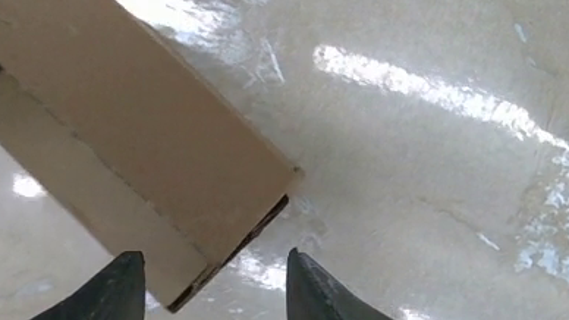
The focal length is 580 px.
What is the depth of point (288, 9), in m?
0.284
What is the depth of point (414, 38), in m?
0.275
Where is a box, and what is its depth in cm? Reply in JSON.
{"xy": [100, 112], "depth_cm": 16.2}
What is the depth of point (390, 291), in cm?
29.1
